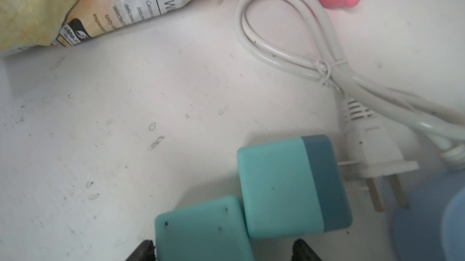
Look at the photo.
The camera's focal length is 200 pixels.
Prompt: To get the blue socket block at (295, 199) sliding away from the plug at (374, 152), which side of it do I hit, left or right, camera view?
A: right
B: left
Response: A

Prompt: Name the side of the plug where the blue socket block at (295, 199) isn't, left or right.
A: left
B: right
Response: B

